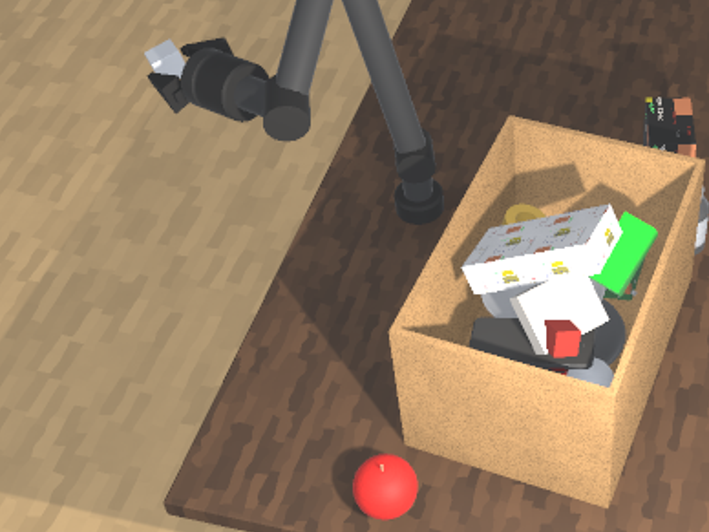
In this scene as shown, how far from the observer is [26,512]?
2.42 metres

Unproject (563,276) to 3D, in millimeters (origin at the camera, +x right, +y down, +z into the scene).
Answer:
(235, 13, 1401)

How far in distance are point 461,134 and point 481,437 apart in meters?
0.60

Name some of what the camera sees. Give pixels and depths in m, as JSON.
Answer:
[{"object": "box", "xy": [543, 249], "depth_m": 1.400}, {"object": "block", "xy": [625, 255], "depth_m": 1.461}]

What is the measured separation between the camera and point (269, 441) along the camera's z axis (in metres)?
1.58

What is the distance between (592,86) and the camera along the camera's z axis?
1961 mm

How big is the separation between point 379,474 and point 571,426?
0.755 ft

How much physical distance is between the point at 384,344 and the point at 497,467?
0.819ft

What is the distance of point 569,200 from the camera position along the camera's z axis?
1.66 m

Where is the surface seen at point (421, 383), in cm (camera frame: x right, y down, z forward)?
(7.6, 13.3, 143.9)

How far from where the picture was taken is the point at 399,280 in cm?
173.5

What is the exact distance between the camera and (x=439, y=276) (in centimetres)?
148.1

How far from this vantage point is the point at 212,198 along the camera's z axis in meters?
2.92

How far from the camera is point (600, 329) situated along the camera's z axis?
162.2cm

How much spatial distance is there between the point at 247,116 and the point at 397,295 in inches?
13.97
